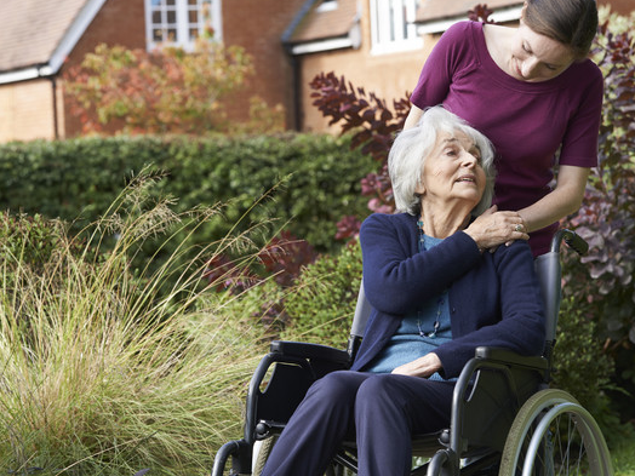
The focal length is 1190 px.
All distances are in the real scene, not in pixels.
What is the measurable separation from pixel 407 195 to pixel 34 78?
1840 cm

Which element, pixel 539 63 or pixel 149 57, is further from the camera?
pixel 149 57

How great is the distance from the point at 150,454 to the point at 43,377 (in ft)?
1.72

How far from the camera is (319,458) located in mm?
3492

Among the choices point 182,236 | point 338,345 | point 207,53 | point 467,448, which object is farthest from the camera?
point 207,53

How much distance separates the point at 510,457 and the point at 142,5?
1946 centimetres

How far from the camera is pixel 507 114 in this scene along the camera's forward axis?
13.2 feet

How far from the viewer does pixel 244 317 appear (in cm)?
574

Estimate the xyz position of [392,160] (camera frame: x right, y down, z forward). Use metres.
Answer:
(0.25, -0.26, 4.05)

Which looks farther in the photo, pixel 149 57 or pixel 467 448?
pixel 149 57

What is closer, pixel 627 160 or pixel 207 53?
pixel 627 160

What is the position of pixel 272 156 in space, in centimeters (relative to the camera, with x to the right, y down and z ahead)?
(-48, -85, 1245)

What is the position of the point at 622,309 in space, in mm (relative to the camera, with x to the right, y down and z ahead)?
(1675, 393, 6583)

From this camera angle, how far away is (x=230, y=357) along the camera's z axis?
17.1 feet

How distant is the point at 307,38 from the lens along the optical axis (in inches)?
890

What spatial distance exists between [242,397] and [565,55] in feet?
6.81

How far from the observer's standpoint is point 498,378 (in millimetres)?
3605

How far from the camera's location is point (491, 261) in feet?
12.7

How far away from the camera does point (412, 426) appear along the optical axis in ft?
11.5

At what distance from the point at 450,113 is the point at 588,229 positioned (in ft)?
8.60

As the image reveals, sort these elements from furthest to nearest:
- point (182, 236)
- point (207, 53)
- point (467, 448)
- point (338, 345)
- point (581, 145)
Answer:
point (207, 53), point (182, 236), point (338, 345), point (581, 145), point (467, 448)

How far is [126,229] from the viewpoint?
211 inches

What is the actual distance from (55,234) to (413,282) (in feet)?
9.21
